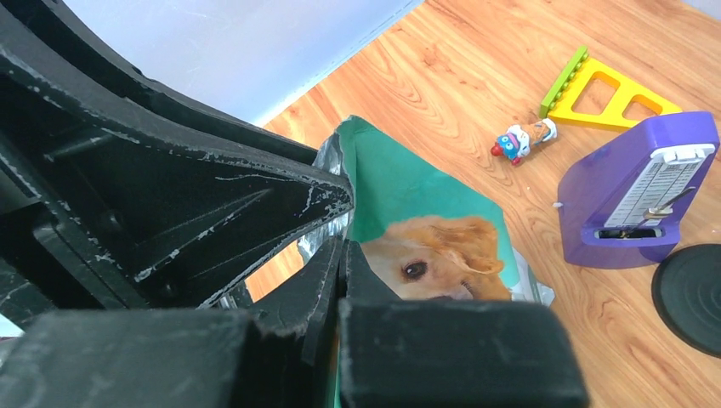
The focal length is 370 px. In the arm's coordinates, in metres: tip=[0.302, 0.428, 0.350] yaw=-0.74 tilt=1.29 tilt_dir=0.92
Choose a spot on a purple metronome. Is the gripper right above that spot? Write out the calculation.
Purple metronome: pixel (629, 186)
Spot straight below the gripper: (439, 317)
Offset right in the image ≈ 0.173 m
Offset up in the image ≈ 0.081 m
Image right, in the arm's axes = (cos(yaw), sin(yaw)) = (cos(-0.74), sin(-0.74)) = (0.738, -0.674)
Image up, in the arm's axes = (-sin(yaw), cos(yaw)) = (0.674, 0.738)
Move = offset right × image right + offset up × image up = 0.173 × (0.738, -0.674) + 0.081 × (0.674, 0.738) = (0.182, -0.057) m
New position = tip + move = (0.302, 0.428) + (0.182, -0.057) = (0.484, 0.371) m
Length of the move = √(0.182² + (-0.057)²) = 0.191 m
Lined up (within 0.02 m)? 0.191 ≥ 0.02, so no
